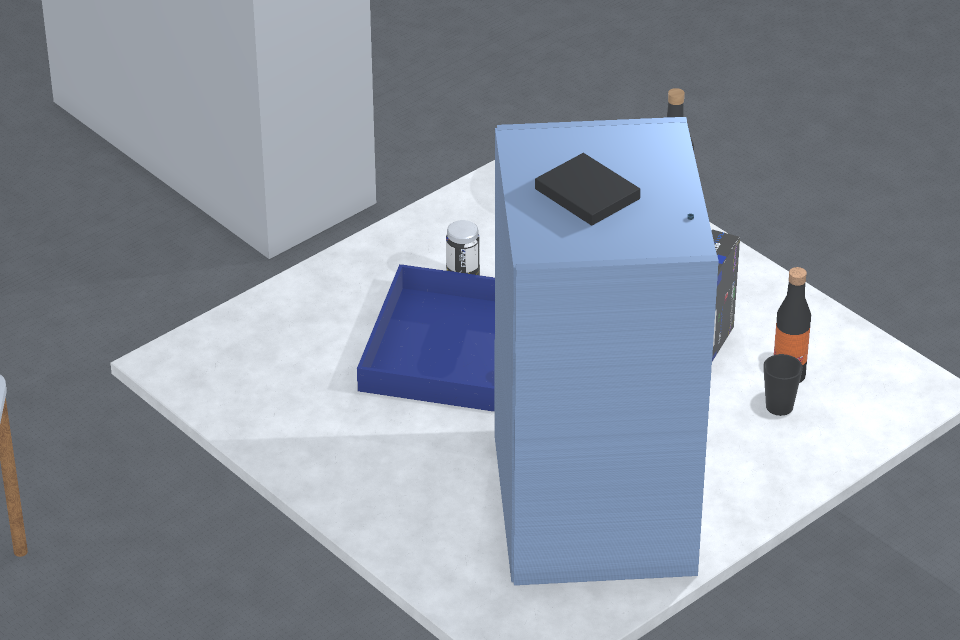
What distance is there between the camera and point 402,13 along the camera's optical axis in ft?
23.68

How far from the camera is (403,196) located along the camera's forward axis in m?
6.60

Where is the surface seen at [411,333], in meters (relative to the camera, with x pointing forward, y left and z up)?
(5.093, 0.124, -0.025)

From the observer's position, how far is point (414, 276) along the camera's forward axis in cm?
517.1

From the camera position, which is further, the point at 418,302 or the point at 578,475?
the point at 418,302

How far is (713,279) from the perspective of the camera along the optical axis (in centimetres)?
421.6

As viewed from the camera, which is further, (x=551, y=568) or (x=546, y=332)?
(x=551, y=568)

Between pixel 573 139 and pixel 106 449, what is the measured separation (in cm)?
183.0

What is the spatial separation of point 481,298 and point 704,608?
0.84 metres

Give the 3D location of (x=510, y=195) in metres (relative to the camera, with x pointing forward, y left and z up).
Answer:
(4.324, -0.047, 0.192)

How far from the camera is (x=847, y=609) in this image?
18.164ft

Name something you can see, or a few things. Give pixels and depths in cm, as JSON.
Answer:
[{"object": "jar", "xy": [463, 248], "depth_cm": 512.0}, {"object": "bottle", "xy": [794, 320], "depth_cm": 489.3}]

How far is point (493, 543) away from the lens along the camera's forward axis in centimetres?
466.8

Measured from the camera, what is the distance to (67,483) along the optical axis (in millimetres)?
5827

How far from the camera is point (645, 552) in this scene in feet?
14.98

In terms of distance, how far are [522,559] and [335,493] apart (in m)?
0.39

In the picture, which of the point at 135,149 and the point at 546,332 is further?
the point at 135,149

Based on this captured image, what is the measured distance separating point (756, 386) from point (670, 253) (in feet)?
2.71
